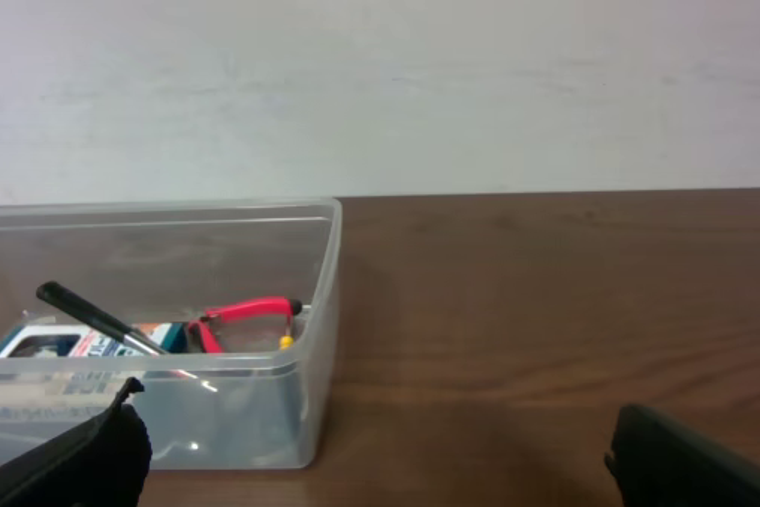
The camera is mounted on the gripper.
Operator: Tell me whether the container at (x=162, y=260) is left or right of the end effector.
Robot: left
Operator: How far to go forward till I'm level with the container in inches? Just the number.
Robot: 12
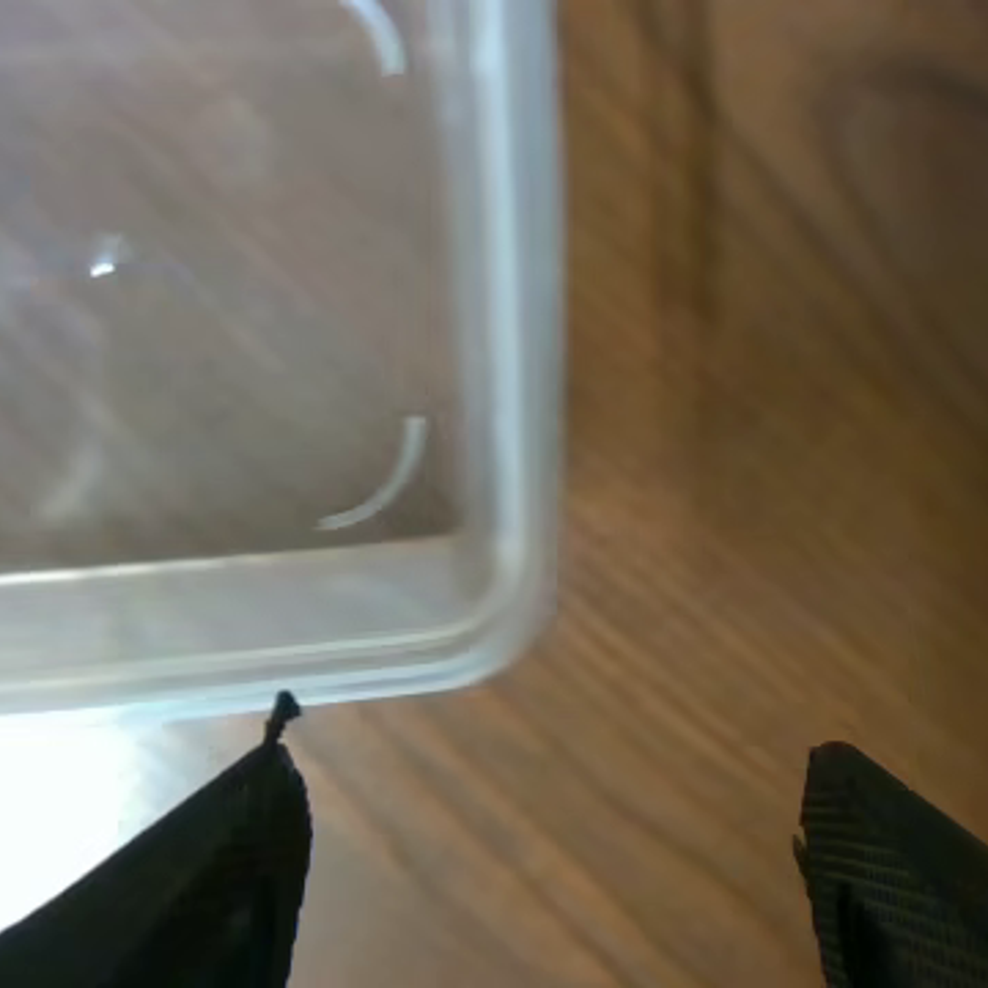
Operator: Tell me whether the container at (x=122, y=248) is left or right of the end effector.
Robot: left
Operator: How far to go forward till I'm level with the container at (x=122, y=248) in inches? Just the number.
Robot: 6
